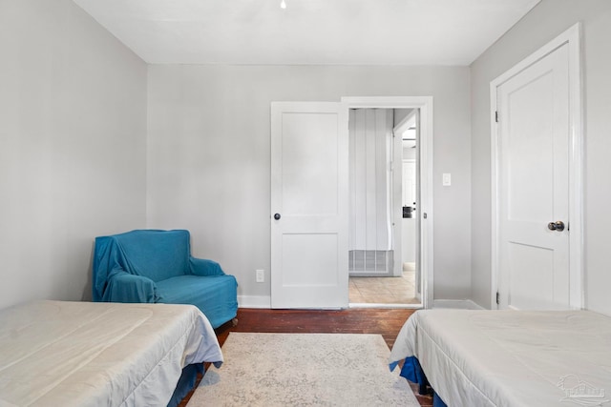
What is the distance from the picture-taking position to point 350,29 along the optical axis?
7.86 ft

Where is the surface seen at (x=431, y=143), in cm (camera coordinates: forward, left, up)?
(297, -123, 59)

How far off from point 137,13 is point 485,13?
252cm

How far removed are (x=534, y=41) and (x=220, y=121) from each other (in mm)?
2624

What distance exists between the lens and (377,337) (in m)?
2.35

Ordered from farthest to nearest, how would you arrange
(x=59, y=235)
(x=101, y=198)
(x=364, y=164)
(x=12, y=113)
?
1. (x=364, y=164)
2. (x=101, y=198)
3. (x=59, y=235)
4. (x=12, y=113)

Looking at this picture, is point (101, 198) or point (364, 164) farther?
point (364, 164)

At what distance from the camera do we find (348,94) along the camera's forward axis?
3.01 m

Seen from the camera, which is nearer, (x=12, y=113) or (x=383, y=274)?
(x=12, y=113)

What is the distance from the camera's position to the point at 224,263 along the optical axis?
9.96 ft

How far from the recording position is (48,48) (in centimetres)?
189

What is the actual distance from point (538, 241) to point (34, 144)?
3.25 meters

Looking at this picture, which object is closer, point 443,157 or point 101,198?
point 101,198

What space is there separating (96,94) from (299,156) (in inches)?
67.4

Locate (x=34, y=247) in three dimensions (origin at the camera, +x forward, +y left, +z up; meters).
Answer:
(1.82, 1.62, -0.26)

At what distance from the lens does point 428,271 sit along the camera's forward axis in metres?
2.97

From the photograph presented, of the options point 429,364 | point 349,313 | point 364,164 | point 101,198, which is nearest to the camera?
point 429,364

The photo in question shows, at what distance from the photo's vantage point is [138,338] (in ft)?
3.99

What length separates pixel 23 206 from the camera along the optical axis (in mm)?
1738

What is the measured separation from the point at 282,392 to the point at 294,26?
2.50 metres

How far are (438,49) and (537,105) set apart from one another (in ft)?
3.37

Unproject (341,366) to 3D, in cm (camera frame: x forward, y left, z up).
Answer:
(192, -23, -103)

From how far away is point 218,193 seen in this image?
3027mm
